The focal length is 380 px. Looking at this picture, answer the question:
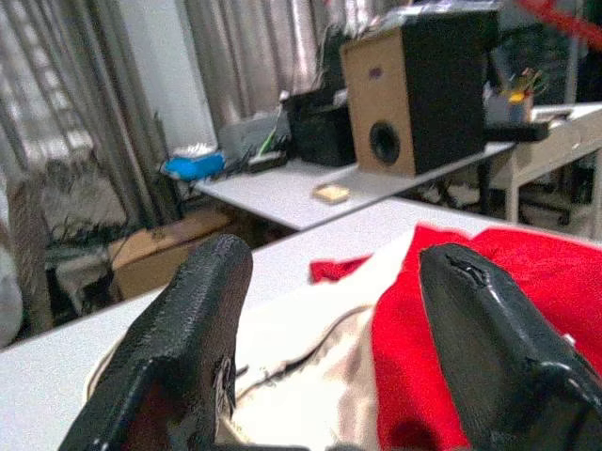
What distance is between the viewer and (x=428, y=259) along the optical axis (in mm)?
94

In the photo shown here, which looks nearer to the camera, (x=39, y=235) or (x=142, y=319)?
(x=142, y=319)

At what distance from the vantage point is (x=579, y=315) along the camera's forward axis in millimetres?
173

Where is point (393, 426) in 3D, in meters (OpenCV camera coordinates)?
(0.029, 0.065, 0.124)

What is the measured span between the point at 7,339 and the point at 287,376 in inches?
45.90

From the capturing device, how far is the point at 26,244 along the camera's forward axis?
3.562ft

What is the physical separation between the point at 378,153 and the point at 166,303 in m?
0.999

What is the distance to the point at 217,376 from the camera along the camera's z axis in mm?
71

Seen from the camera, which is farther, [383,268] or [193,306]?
[383,268]

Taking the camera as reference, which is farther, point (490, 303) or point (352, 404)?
point (352, 404)

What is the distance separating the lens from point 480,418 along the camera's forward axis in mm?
71

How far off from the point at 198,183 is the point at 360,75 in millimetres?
693

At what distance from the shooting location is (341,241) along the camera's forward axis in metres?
0.667

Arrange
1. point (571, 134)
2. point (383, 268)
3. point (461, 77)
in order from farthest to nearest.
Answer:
point (571, 134), point (461, 77), point (383, 268)

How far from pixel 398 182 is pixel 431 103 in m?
0.199

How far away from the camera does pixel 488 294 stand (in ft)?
0.232

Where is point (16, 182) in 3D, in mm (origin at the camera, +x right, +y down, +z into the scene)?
(-819, -128, 1075)

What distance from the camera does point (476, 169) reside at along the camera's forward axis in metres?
1.137

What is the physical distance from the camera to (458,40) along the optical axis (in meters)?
0.892

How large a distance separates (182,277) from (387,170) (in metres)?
0.980

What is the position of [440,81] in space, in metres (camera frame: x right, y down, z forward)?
(0.322, -0.345, 0.892)

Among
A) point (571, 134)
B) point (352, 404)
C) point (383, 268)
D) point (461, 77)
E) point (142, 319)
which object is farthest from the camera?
point (571, 134)

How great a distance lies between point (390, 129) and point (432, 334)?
915mm
